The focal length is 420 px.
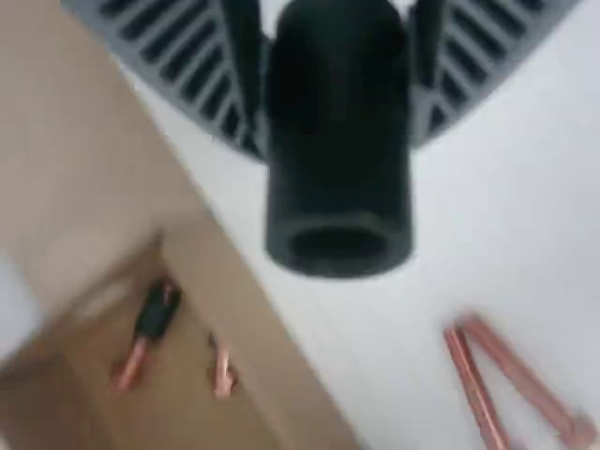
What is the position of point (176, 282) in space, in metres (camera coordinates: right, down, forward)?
(-0.100, 0.055, 0.362)

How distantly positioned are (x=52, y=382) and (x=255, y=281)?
0.555 ft

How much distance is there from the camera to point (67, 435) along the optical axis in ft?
1.01

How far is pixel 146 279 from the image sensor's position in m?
0.36

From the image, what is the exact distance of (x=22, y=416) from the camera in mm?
302

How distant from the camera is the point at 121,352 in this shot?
0.34m

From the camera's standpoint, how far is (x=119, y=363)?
334 millimetres

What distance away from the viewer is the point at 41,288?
0.33m

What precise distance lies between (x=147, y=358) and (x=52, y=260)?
0.354 feet

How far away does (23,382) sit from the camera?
0.31 metres

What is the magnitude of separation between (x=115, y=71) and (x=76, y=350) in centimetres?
25.0

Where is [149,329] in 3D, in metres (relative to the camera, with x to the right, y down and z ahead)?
(-0.116, 0.089, 0.341)

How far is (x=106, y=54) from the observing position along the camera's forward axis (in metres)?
0.41

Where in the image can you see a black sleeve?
(338, 158)
